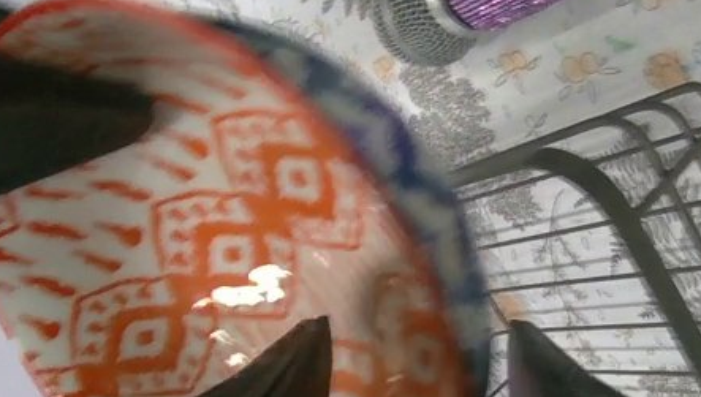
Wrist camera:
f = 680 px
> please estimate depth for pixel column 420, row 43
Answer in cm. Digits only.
29
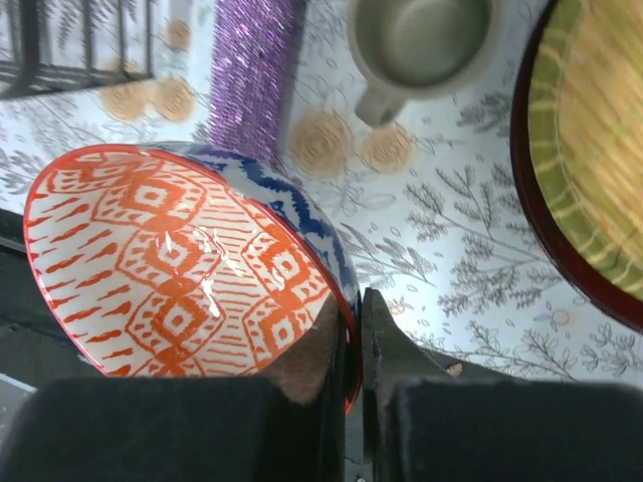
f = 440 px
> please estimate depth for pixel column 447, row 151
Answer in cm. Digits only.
24
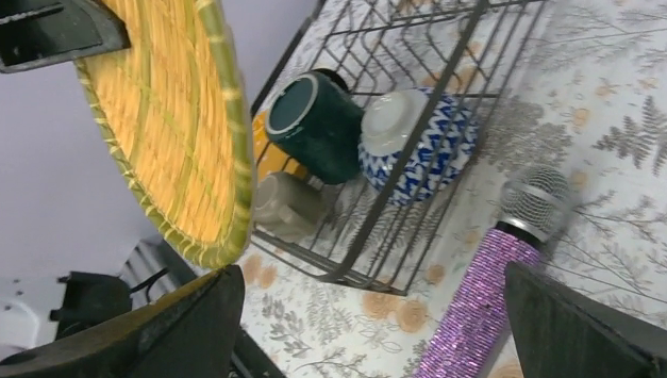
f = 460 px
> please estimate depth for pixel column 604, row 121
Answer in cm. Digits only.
34
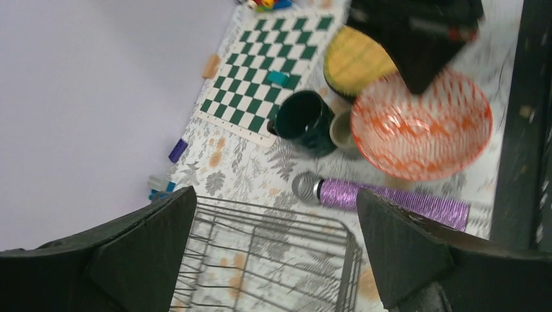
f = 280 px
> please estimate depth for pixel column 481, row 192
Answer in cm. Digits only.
33
